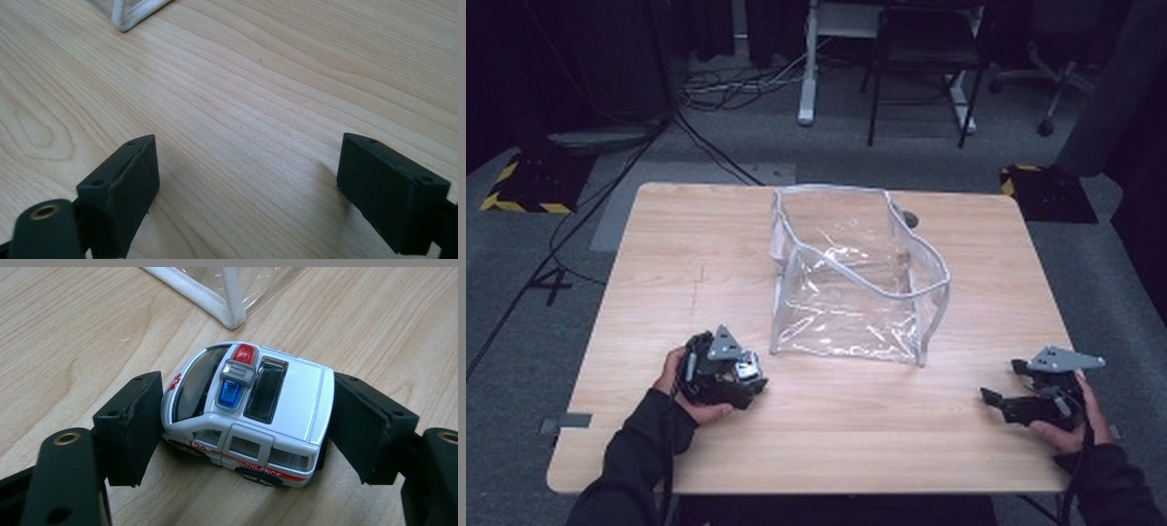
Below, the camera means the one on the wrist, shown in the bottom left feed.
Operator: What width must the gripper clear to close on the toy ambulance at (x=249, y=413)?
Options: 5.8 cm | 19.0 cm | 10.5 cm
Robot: 5.8 cm
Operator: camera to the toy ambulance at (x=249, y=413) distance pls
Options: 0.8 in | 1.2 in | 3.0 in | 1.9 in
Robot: 3.0 in
